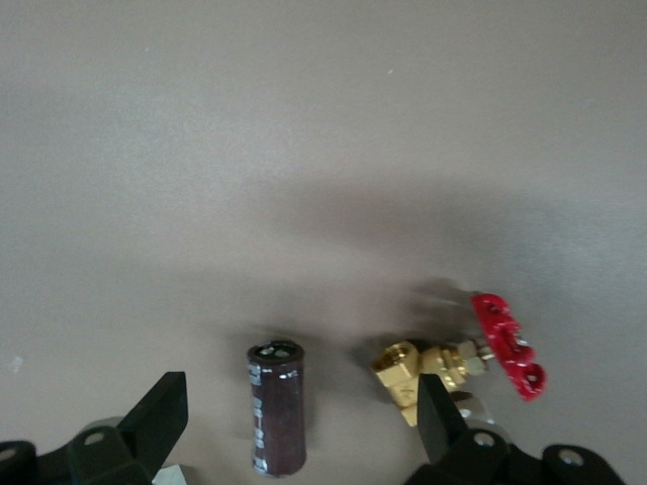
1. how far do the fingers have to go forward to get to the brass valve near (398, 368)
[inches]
1.0
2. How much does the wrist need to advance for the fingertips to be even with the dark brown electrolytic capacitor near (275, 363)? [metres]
0.023
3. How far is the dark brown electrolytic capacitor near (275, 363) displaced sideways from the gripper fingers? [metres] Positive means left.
+0.014
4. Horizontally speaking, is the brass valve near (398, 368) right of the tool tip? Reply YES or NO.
YES
